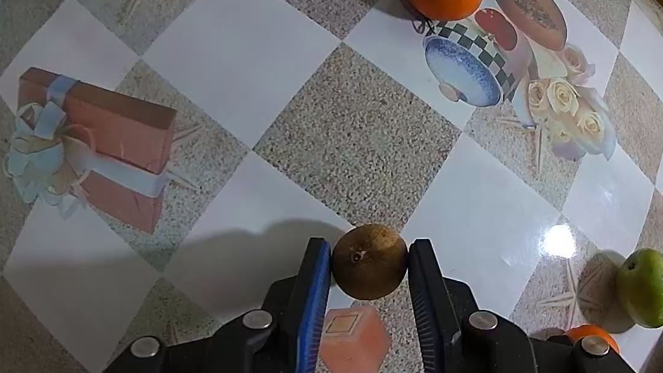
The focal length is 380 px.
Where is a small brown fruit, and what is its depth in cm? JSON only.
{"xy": [370, 261], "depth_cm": 10.9}
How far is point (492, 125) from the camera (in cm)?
16.5
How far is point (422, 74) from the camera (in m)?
0.16
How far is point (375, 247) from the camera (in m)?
0.11
